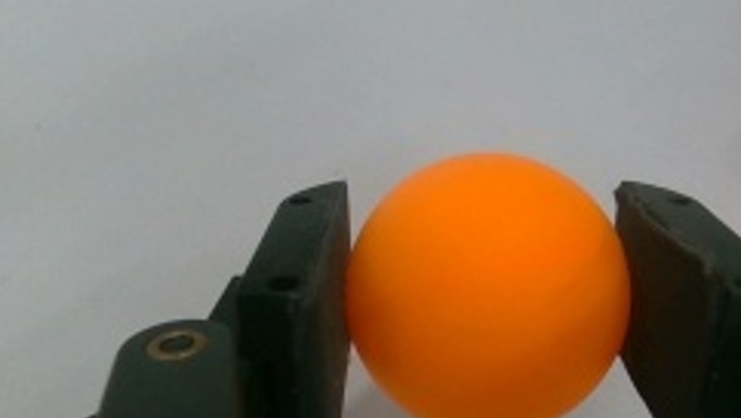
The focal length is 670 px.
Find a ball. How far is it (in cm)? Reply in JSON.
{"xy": [487, 293], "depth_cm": 8.5}
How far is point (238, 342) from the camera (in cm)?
8.0
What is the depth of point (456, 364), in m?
0.09
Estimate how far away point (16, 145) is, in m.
0.15
